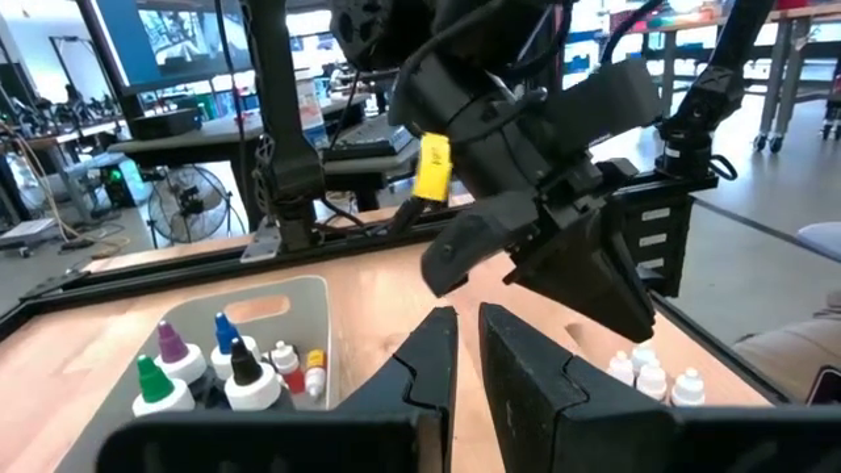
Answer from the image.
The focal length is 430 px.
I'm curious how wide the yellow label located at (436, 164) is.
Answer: 1.7 centimeters
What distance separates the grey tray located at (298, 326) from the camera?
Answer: 38.5 centimeters
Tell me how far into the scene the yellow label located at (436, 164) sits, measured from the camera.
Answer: 22.2 centimeters
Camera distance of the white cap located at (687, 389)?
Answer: 26.2 centimeters
